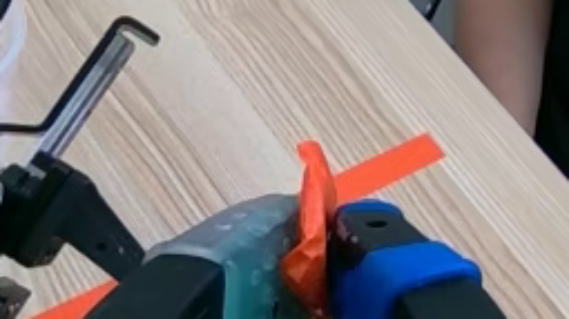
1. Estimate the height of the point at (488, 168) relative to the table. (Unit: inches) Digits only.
0.0
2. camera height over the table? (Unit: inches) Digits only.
15.9
